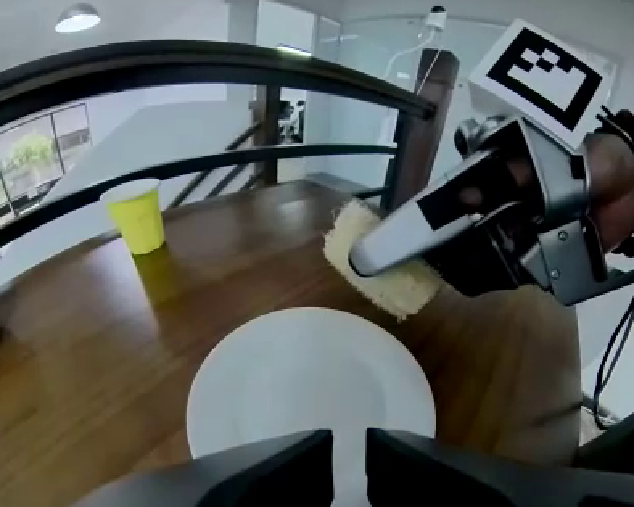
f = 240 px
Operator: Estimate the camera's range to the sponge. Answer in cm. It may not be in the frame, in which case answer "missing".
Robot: approx. 15.9 cm
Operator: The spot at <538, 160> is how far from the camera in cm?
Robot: approx. 9.2 cm
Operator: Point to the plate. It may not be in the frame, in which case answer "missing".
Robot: <311, 387>
